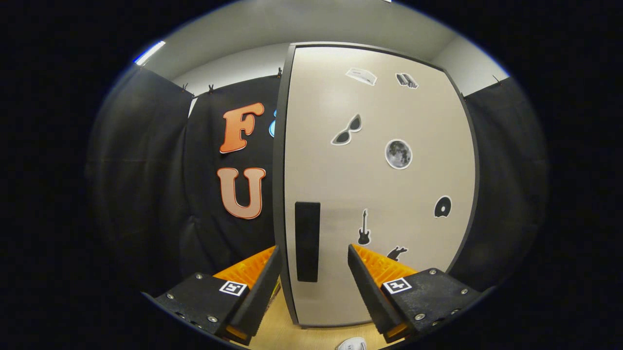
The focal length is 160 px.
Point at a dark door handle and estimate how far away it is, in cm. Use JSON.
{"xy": [307, 242], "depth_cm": 20.6}
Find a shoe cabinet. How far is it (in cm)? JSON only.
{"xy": [380, 195], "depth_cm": 20.4}
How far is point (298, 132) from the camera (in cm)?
20.7
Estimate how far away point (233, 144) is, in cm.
73.5
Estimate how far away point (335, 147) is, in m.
0.205
